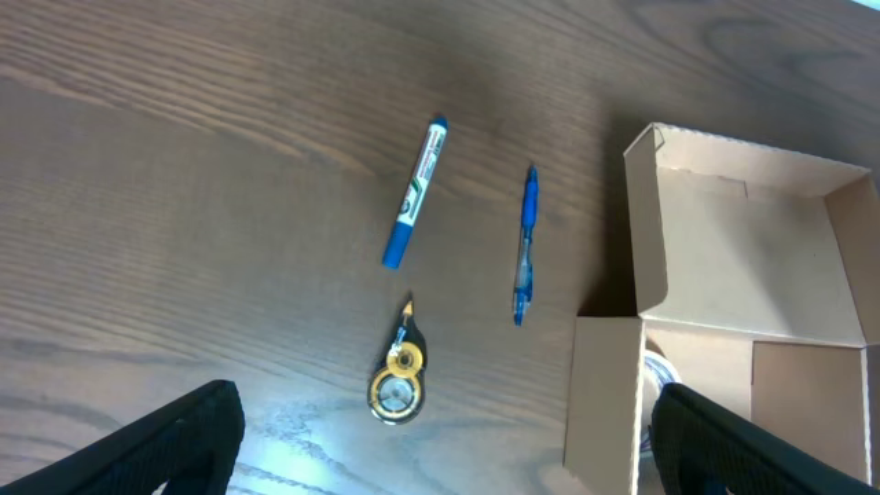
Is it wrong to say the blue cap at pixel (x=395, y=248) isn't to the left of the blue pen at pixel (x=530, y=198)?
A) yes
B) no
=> A
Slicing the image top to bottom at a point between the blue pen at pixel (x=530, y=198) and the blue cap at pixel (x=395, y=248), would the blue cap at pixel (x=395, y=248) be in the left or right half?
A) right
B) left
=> B
